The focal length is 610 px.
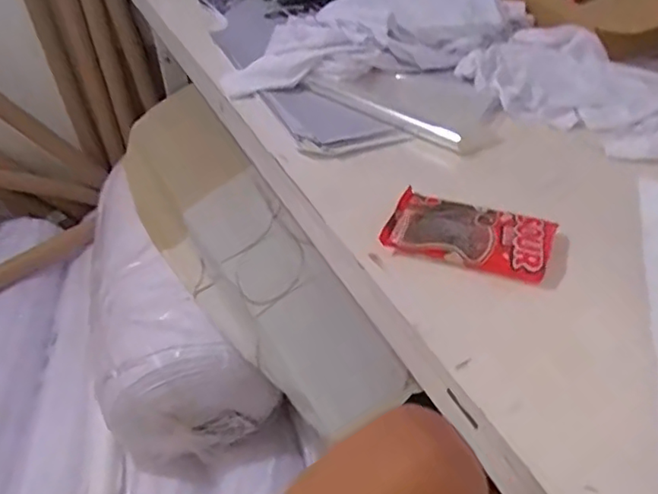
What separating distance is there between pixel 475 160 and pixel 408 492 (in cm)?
60.1

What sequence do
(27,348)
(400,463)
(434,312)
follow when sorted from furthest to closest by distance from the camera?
(27,348)
(434,312)
(400,463)

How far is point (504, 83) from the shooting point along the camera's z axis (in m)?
0.948

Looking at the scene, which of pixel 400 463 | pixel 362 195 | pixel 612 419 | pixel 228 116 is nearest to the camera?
pixel 400 463

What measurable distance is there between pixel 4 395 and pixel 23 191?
0.841 m

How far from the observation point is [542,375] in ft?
1.758

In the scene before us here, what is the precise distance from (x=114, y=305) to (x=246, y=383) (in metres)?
0.375

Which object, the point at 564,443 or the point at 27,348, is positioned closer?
the point at 564,443

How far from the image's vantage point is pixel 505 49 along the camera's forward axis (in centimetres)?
101.8

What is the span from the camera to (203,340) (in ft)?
3.910

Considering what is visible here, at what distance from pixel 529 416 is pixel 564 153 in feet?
1.533

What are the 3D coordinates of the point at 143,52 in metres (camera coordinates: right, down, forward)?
(-0.512, -0.537, 1.672)

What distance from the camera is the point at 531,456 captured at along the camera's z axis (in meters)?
0.493

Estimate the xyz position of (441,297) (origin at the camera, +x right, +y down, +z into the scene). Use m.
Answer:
(0.118, 0.053, 0.636)

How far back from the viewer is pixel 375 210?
2.857 ft

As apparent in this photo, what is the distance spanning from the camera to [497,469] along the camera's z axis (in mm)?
519

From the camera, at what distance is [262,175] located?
1167 mm

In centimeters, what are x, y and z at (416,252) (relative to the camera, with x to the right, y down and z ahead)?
(9.9, 0.6, 68.2)

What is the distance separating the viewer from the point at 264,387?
1.213 metres

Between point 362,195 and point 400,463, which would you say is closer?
point 400,463

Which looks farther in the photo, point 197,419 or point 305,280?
point 197,419

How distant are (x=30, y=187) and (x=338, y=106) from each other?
5.167 ft

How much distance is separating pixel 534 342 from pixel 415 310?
122mm
